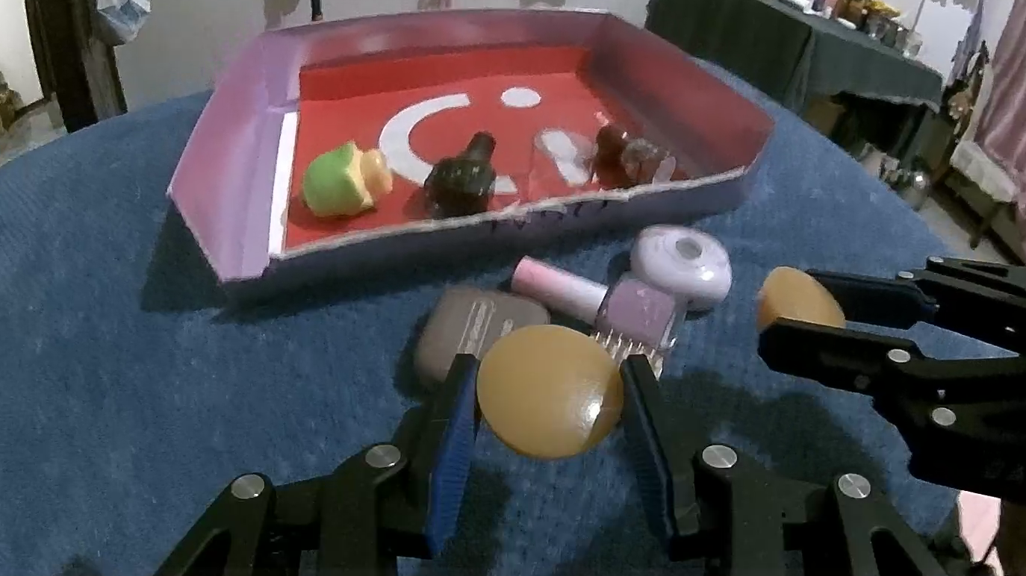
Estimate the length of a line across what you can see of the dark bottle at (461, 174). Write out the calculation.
True span ~ 3.5 cm
Endpoints: (429, 174), (495, 174)
Span in pixels = 495 - 429 = 66 px
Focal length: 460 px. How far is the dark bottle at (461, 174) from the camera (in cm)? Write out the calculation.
Distance from the camera = focal length * true span / span in pixels = 460 * 3.5 / 66 = 24.4 cm
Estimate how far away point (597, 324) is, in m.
0.189
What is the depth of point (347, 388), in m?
0.164
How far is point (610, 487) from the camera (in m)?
0.151
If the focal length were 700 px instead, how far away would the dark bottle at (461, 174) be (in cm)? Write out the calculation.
Distance from the camera = focal length * true span / span in pixels = 700 * 3.5 / 66 = 37.1 cm
